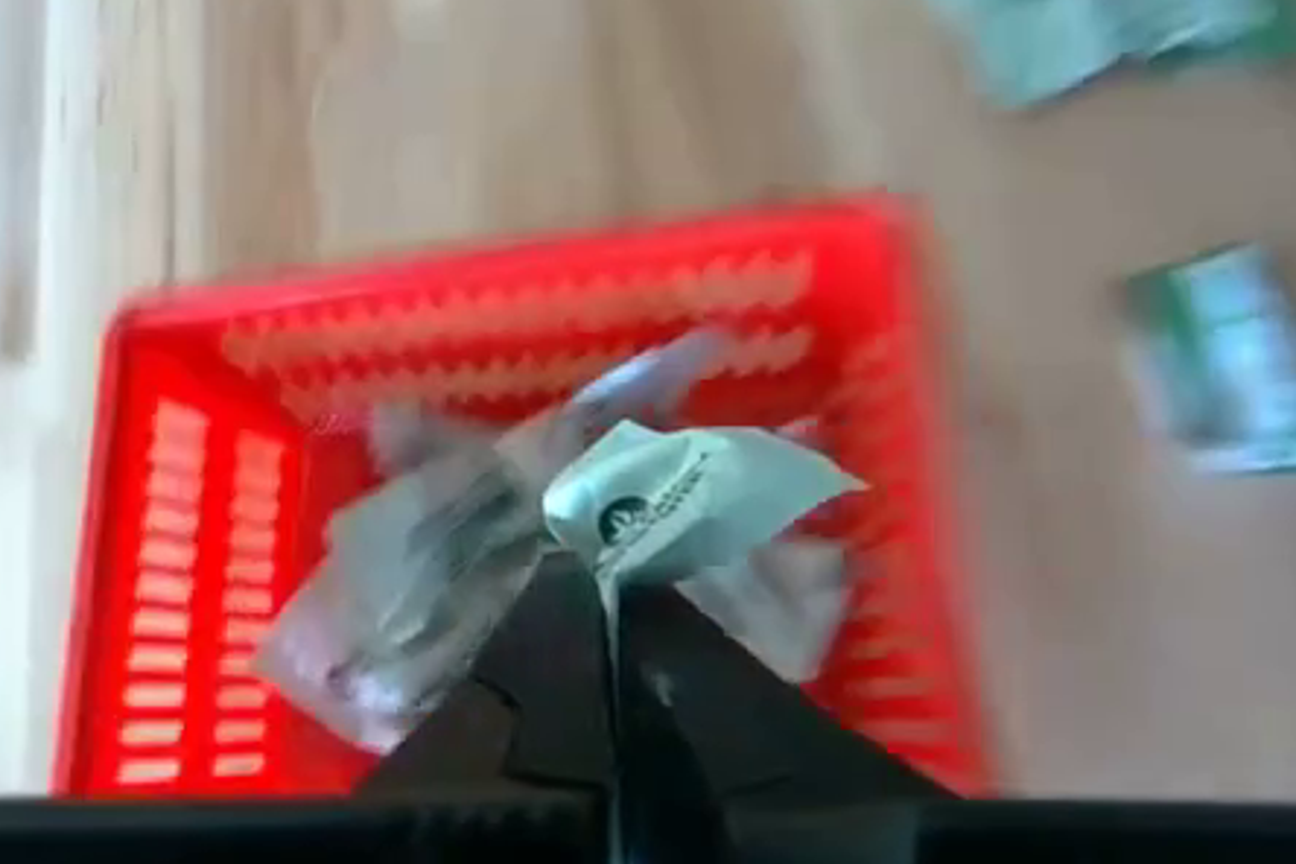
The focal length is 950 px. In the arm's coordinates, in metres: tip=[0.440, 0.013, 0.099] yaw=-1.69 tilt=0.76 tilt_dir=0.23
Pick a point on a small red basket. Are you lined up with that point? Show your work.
Small red basket: pixel (471, 334)
Spot straight below the gripper: (711, 691)
Gap right in the image ≈ -0.036 m
Gap up in the image ≈ 0.065 m
Image right, in the arm's axes = (cos(yaw), sin(yaw)) = (cos(-1.69), sin(-1.69)) = (-0.119, -0.993)
Image up, in the arm's axes = (-sin(yaw), cos(yaw)) = (0.993, -0.119)
Move = gap right * image right + gap up * image up = -0.036 * (-0.119, -0.993) + 0.065 * (0.993, -0.119) = (0.069, 0.028) m
Target = tip + move = (0.440, 0.013) + (0.069, 0.028) = (0.509, 0.041) m
Length of the move = sqrt(0.069^2 + 0.028^2) = 0.074 m
Lined up (within 0.02 m)? 0.074 >= 0.02, so no
